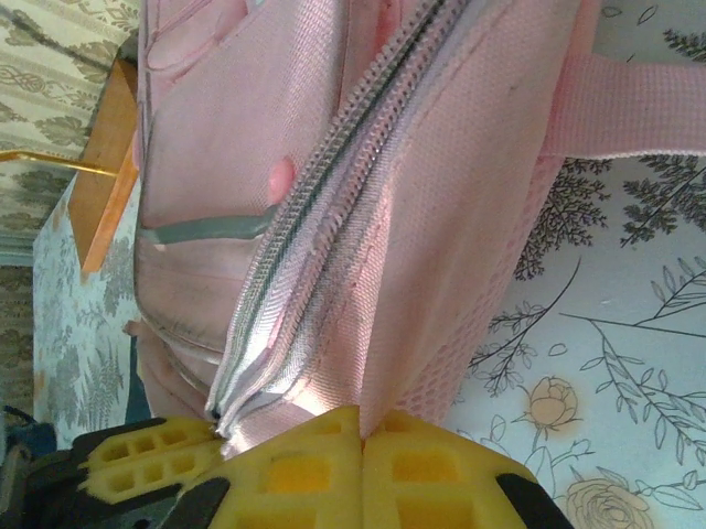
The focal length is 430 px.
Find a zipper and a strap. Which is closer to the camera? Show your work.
Zipper: pixel (386, 88), depth ≈ 9.1 cm
Strap: pixel (616, 109), depth ≈ 14.2 cm
Compare the depths: 9.1 < 14.2
Answer: zipper
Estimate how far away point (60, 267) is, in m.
0.627
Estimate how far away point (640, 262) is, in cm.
14.3
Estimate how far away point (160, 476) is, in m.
0.182
